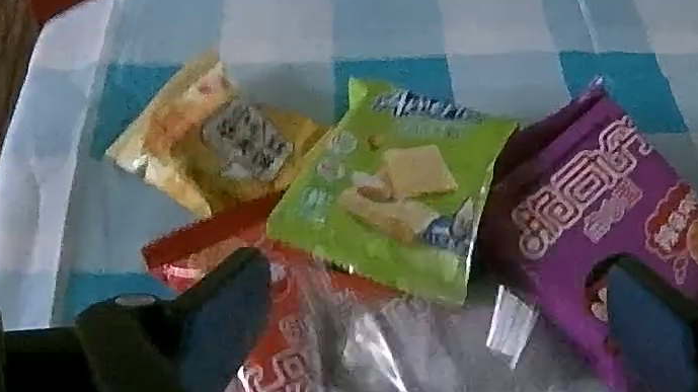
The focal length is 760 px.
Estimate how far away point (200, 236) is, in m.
0.25
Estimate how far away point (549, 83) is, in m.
0.35
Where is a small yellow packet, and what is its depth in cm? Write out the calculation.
Location: (205, 144)
Edge pixels: (176, 199), (247, 98)
Size in the image = √((247 − 176)² + (199 − 98)²) = 123 px
Physical size ≈ 5.0 cm
Distance = focal length × physical size ÷ size in the image = 760 × 5.0 ÷ 123 = 30.9 cm
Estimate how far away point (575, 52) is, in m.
0.37
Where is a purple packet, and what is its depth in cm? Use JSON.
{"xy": [582, 193], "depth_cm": 27.4}
